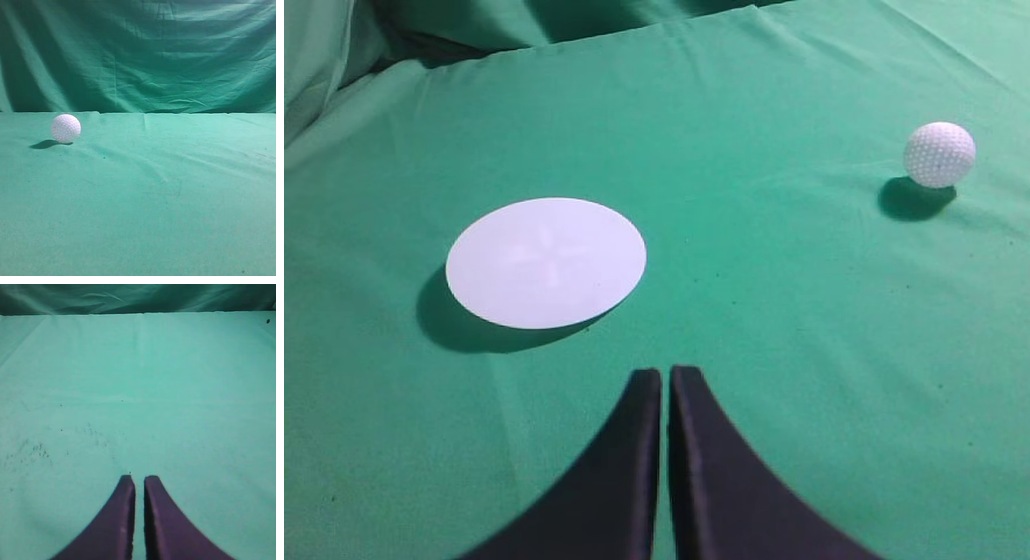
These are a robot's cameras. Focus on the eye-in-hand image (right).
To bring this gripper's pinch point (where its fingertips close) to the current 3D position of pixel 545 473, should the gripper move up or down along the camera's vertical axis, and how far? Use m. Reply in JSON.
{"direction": "down", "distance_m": 0.061}

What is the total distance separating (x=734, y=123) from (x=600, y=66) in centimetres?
20.8

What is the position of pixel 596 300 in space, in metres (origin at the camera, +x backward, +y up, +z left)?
(-0.323, -0.022, 0.035)

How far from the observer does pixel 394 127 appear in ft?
1.822

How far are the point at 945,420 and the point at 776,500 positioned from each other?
0.207 metres

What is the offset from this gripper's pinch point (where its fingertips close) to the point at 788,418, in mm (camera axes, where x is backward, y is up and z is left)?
(-136, -38, -56)

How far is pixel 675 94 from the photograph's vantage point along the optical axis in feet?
1.753

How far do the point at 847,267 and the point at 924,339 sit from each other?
0.196 ft

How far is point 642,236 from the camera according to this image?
0.371 m

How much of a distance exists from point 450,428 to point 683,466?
0.221 metres

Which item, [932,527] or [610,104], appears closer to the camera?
[932,527]

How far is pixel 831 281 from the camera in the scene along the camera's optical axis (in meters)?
0.317

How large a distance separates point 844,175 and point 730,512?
357 millimetres

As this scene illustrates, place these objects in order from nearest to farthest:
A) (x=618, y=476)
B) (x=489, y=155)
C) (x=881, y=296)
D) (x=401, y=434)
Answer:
(x=618, y=476)
(x=401, y=434)
(x=881, y=296)
(x=489, y=155)

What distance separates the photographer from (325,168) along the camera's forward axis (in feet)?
1.641

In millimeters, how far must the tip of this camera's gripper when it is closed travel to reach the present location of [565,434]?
158

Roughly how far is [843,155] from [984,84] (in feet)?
0.517

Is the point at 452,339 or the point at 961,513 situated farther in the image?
the point at 452,339

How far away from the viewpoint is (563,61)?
2.089ft

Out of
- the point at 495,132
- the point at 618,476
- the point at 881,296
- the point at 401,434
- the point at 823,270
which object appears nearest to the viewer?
the point at 618,476

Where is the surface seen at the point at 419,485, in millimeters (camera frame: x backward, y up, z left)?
(-254, -99, 104)

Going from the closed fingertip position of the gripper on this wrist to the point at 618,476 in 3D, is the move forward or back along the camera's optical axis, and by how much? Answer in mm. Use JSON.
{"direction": "back", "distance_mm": 43}

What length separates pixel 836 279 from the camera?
1.042 feet

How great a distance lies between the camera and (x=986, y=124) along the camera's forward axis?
42.0 cm

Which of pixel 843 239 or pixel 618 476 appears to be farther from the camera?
pixel 843 239

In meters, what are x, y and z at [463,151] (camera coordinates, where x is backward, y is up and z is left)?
(-0.496, 0.093, 0.166)

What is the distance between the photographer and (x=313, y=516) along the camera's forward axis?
0.815ft
